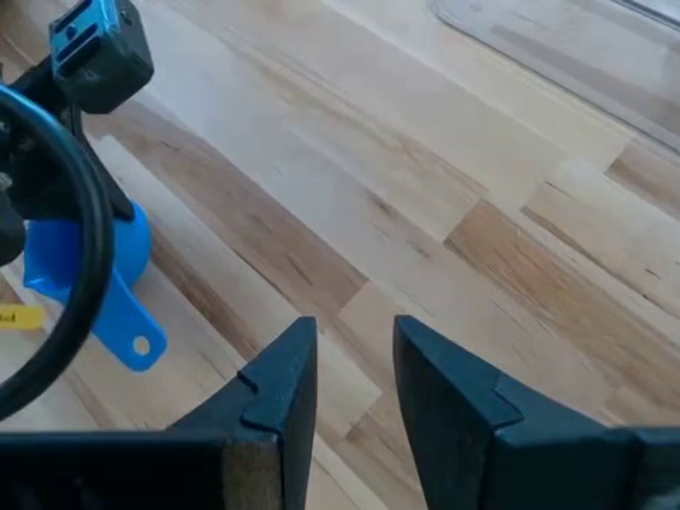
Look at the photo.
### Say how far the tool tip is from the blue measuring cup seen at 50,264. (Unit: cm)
It's 24.4 centimetres.

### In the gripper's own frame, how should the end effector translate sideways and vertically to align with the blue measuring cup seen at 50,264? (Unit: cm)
It's 17.4 centimetres to the left and 4.7 centimetres down.

